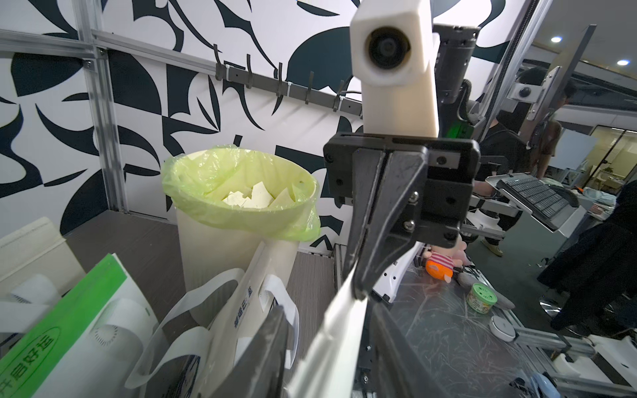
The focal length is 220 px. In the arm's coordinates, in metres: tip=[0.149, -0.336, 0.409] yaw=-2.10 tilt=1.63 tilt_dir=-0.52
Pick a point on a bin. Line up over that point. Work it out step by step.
Bin: pixel (241, 220)
Going straight down, the gripper lands at: (325, 317)
Gap right in the image ≈ -0.104 m
Gap up in the image ≈ 0.221 m
Image right, in the arm's axes = (cos(yaw), sin(yaw)) = (cos(-2.10), sin(-2.10)) = (-0.505, -0.863)
Image up, in the arm's axes = (-sin(yaw), cos(yaw)) = (0.863, -0.505)
Move = gap right · image right + gap up · image up = -0.104 · (-0.505, -0.863) + 0.221 · (0.863, -0.505) = (0.243, -0.022) m
Target = tip + move = (0.149, -0.336) + (0.243, -0.022) = (0.392, -0.358) m
Distance to move = √(0.243² + (-0.022)²) = 0.244 m
Lined up before moving (within 0.02 m)? 0.244 ≥ 0.02, so no
